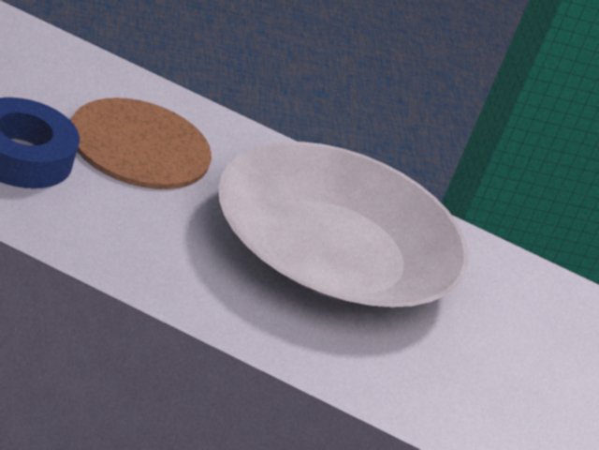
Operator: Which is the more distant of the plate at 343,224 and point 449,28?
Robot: Point 449,28.
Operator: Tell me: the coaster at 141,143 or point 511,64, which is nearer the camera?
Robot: The coaster at 141,143.
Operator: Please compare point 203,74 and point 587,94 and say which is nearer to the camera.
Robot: Point 587,94.
